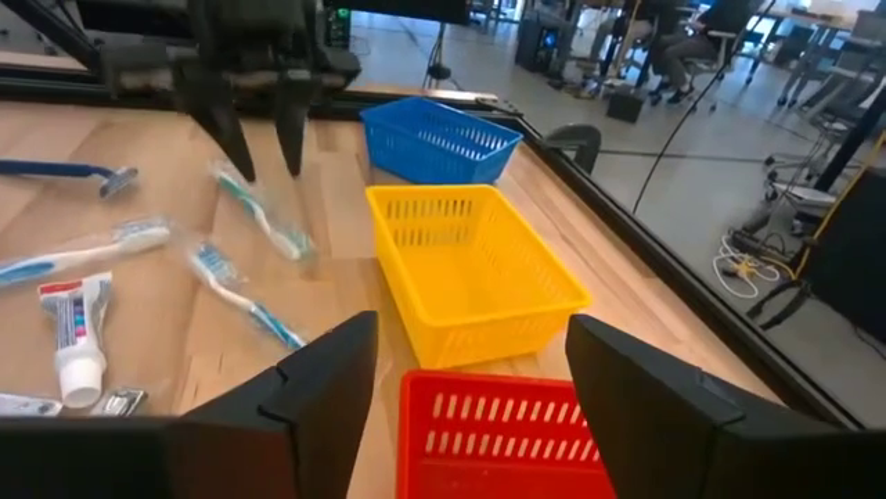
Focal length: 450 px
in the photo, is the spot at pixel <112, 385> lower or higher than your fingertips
In the photo, the spot at pixel <112, 385> appears lower than the fingertips.
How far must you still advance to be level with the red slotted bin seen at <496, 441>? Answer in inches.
The red slotted bin seen at <496, 441> is 3.3 in ahead.
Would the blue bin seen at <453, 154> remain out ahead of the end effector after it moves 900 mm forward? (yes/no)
No.
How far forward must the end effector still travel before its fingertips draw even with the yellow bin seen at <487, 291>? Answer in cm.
About 22.8 cm.
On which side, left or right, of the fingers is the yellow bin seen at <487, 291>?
Going by the photo, right.
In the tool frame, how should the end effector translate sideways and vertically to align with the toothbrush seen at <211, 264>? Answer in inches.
To center the toothbrush seen at <211, 264> on the tool axis, the gripper moves 6.8 in left and 2.5 in down.
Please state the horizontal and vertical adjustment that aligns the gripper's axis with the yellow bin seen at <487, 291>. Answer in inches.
To center the yellow bin seen at <487, 291> on the tool axis, the gripper moves 1.1 in right and 3.9 in down.
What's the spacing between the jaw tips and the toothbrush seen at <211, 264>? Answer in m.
Looks like 0.270 m.
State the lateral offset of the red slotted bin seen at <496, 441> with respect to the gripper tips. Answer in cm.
Looks like 1.8 cm right.
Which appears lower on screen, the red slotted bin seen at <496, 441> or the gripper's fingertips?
The red slotted bin seen at <496, 441> is lower in the picture.
